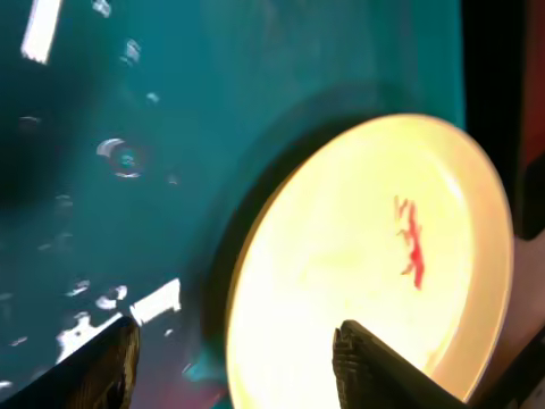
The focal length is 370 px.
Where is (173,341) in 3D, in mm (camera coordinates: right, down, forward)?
(-43, 59, 156)

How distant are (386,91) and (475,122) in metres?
0.078

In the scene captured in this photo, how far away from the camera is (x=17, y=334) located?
4.68 inches

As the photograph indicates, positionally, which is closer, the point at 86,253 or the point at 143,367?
the point at 86,253

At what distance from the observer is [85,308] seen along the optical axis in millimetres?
130

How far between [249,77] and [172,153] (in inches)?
1.70

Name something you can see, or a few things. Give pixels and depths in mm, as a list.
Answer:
- smeared plate (385,250): 203 mm

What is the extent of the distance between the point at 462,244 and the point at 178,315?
181 mm

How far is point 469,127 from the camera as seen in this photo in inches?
9.17

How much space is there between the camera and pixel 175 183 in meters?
0.139

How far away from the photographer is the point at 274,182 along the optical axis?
16.5cm

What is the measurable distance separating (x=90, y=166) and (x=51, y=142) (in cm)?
1.4

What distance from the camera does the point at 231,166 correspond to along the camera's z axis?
0.495 feet

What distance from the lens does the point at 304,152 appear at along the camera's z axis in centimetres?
17.1

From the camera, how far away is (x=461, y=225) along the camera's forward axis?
0.769 feet

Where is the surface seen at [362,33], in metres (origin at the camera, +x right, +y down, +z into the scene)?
(0.041, -0.078, 0.173)

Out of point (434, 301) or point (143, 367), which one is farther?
point (434, 301)

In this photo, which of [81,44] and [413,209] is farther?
[413,209]
